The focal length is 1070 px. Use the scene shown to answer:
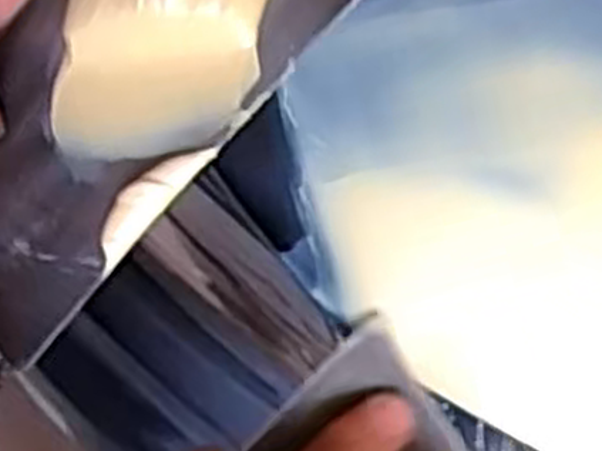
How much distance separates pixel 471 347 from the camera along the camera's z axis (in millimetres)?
328

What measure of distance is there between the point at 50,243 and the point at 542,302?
0.145 m

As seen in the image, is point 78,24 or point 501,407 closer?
point 78,24

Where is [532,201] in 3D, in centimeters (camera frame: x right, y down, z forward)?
(7.0, -0.7, 31.7)

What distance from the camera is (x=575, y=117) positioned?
1.025 feet

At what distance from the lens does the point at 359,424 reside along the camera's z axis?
318mm

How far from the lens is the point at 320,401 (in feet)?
1.067

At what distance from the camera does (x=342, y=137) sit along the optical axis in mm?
326

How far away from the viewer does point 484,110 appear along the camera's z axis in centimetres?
31.7

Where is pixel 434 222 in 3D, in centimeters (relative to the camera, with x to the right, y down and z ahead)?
(4.1, -0.1, 32.4)

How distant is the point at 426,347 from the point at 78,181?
121 mm

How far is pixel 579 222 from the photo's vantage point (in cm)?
31.5

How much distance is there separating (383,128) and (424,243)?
3.7 centimetres

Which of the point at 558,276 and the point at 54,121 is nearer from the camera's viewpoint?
the point at 54,121

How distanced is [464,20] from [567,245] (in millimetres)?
75

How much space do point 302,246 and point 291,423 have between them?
0.175 feet

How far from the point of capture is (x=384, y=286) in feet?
1.080

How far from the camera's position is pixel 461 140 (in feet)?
1.044

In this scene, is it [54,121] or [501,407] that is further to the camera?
[501,407]

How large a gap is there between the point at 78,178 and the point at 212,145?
0.037 meters

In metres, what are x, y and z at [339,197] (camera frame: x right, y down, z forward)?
(0.012, -0.009, 0.328)
